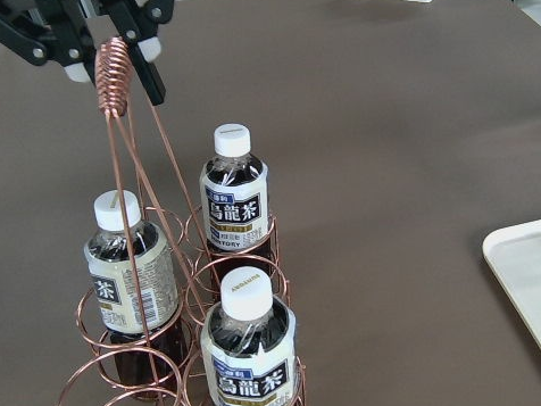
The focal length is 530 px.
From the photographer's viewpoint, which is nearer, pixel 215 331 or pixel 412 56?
pixel 215 331

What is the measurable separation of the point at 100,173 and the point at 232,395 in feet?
1.882

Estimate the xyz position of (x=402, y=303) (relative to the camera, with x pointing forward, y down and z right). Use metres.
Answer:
(0.545, 0.106, 0.140)

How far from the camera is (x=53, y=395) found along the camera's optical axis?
542 millimetres

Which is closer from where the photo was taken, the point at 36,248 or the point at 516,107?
the point at 36,248

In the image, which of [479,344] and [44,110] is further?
[44,110]

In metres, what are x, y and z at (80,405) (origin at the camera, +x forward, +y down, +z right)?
(0.526, 0.201, -0.188)

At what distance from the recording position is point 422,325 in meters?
0.519

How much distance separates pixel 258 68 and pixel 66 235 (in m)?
0.499

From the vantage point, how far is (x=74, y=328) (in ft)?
1.991

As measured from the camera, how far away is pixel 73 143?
94.0 cm

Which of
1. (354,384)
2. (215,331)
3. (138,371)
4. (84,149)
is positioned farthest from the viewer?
(84,149)

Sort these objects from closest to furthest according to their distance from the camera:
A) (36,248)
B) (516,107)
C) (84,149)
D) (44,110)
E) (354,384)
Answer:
(354,384), (36,248), (516,107), (84,149), (44,110)

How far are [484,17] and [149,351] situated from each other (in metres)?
0.951

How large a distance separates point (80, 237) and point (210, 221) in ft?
1.069

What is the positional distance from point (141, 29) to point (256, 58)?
79.5 centimetres

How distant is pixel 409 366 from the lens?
1.595 ft

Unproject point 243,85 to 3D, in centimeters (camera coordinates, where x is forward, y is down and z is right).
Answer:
(99.6, -21.8, -4.9)

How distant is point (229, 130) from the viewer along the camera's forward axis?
452 millimetres

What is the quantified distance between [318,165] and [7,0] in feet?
1.667

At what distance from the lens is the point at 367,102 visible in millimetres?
870

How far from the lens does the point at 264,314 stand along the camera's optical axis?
1.126 feet

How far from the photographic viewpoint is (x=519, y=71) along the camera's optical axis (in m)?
0.864
